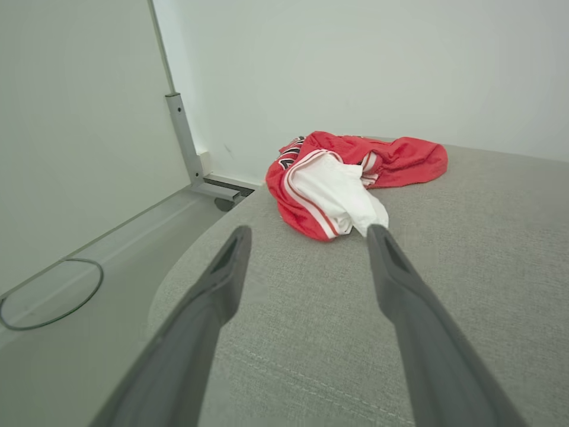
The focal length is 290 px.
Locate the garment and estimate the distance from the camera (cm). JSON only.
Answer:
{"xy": [341, 178], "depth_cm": 32.4}

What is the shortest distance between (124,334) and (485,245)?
70.1 centimetres

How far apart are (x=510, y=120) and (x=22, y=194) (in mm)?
1065

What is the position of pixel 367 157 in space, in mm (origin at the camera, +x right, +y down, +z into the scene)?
(107, -71, 359)

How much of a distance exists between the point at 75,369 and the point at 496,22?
3.524 feet

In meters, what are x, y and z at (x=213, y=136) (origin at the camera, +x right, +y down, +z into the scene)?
(-0.246, -0.267, 1.024)

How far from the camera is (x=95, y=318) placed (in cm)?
67.3

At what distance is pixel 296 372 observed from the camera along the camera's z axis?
0.701ft

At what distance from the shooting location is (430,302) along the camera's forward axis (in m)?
0.071

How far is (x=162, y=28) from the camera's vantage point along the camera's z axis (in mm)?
843

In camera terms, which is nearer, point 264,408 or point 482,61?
point 264,408

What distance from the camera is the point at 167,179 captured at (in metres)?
0.953

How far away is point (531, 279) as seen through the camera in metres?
0.228

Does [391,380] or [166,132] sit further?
[166,132]

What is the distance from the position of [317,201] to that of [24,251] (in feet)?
2.354

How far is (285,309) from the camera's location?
10.01 inches

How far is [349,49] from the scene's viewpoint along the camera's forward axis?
2.226 feet

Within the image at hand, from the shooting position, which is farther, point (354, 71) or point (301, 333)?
point (354, 71)
